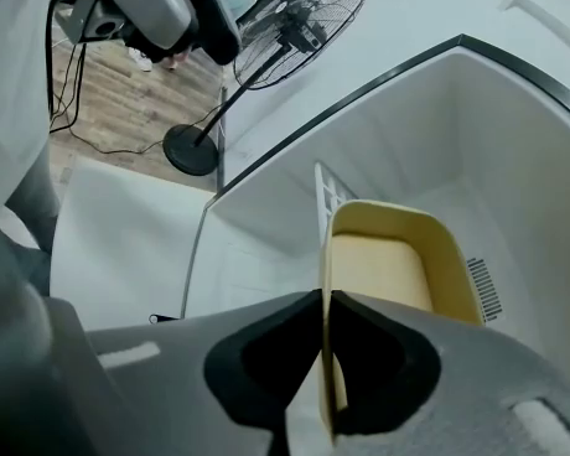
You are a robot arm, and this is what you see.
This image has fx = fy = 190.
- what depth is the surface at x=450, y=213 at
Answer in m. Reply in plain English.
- The camera is separated from the surface at x=450, y=213 by 0.211 metres.
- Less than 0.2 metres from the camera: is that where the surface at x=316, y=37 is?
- No.
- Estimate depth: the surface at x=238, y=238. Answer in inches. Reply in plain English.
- The depth of the surface at x=238, y=238 is 14.0 inches.
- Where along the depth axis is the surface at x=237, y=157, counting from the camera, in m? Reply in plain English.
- The camera sees the surface at x=237, y=157 at a depth of 1.196 metres.
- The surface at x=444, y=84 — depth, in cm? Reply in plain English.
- The range from the camera to the surface at x=444, y=84 is 10.7 centimetres.
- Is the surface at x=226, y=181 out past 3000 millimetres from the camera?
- No.
